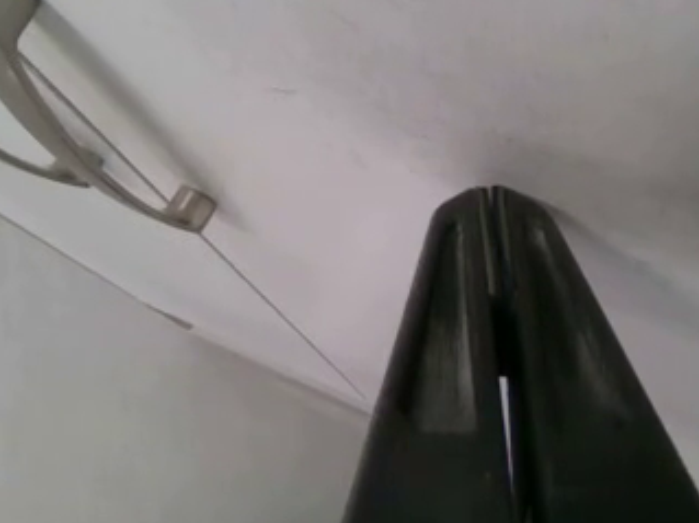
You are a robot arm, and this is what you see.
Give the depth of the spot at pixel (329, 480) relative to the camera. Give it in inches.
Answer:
36.5 in
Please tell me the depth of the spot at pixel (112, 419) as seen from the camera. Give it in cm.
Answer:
100.3 cm
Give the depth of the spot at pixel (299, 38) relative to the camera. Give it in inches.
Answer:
6.5 in
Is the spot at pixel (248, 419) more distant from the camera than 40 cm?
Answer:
yes
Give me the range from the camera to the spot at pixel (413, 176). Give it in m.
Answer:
0.200 m
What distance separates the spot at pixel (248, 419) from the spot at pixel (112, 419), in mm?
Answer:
186 mm
